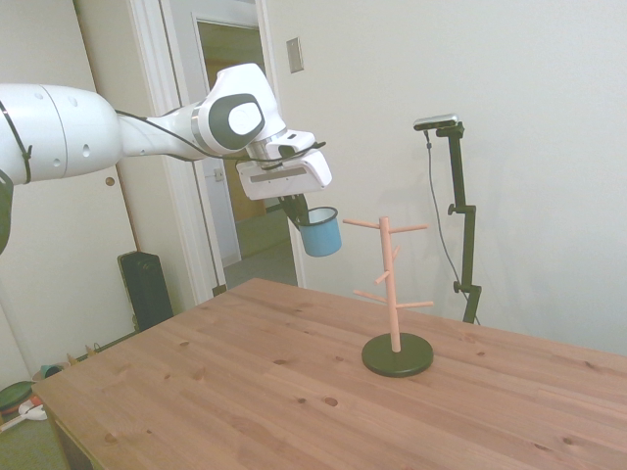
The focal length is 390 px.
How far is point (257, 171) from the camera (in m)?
0.78
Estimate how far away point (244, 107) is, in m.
0.63
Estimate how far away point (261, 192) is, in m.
0.80
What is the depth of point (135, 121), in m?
0.62
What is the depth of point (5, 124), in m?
0.40
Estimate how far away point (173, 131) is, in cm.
66.6
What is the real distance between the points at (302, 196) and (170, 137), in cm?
26.9
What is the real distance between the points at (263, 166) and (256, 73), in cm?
16.8
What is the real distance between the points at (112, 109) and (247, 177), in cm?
33.0
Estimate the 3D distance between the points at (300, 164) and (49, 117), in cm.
39.4
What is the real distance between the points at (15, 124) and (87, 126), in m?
0.07
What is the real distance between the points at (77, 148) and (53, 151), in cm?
2.5
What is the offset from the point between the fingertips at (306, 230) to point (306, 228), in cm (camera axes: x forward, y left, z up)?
-1.6, 0.0, 0.4
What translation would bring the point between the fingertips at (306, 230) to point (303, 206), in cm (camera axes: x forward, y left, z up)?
-3.6, 0.5, 5.0
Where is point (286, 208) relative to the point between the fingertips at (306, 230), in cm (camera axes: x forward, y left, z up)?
-2.7, 4.0, 4.6
